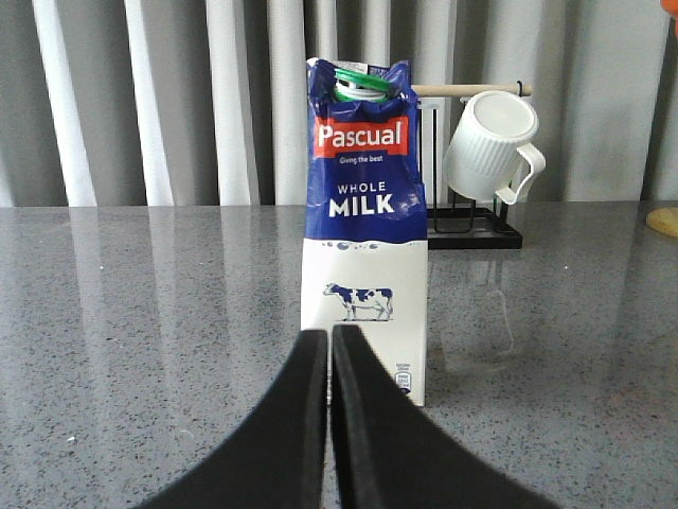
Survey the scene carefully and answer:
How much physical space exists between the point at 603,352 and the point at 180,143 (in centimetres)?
59.9

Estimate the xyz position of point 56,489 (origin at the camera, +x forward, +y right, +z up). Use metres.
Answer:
(0.259, -0.140, -0.128)

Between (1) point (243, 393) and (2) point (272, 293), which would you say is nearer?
(1) point (243, 393)

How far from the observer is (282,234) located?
2.066ft

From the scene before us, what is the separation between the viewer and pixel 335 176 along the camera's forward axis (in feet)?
0.862

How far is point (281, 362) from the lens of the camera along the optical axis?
1.195ft

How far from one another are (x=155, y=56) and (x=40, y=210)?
0.887 feet

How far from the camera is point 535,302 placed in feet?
1.484

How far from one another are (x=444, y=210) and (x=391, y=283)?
0.413 m

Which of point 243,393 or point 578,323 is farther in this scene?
point 578,323

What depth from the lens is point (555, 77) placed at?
75.2cm

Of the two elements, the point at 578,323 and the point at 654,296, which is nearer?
the point at 578,323

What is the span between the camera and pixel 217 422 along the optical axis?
0.999 ft

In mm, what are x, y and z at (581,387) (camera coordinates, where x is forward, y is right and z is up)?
(335, 155, -100)

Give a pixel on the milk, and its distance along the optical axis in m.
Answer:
[364, 233], 0.274 m

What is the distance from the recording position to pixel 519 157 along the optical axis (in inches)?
20.99

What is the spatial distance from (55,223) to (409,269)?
57.2 cm

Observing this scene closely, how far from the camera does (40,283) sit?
49.8 centimetres
